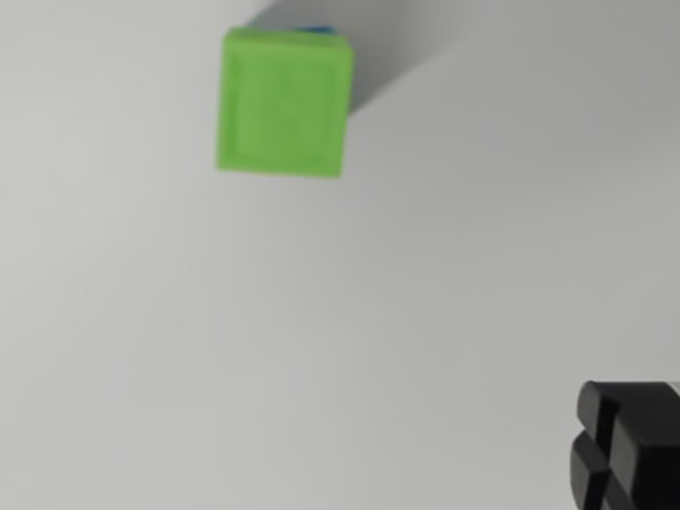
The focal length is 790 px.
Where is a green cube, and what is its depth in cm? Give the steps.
Position in the image: (286, 78)
Opposite edges: (222, 98), (348, 106)
Size in the image = sqrt((348 - 222)**2 + (106 - 98)**2) = 126 px
Real size ~ 5.2 cm
Depth = focal length * real size / size in the image = 790 * 5.2 / 126 = 32.6 cm
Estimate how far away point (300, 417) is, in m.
0.484
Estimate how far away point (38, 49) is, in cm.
41.9
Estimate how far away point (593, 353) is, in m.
0.470
